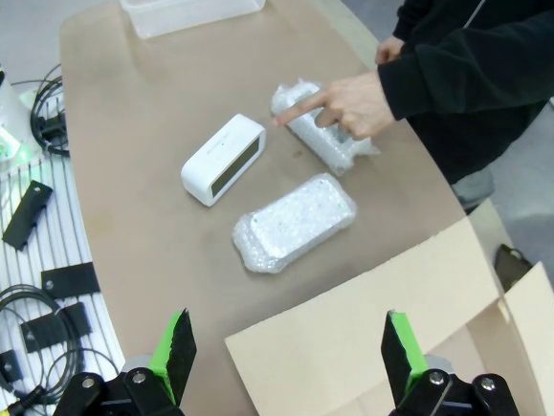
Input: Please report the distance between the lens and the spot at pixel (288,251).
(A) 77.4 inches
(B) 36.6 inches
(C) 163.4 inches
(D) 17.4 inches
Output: (D)
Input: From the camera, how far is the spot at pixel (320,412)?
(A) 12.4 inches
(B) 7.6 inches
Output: (A)
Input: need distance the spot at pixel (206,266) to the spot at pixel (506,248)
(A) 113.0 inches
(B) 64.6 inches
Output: (B)
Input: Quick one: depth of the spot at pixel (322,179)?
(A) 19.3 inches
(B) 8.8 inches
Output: (A)
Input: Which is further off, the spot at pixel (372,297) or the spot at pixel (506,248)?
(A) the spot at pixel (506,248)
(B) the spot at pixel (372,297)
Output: (A)
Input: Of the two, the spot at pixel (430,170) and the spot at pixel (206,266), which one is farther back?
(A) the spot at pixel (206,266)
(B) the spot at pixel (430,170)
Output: (B)
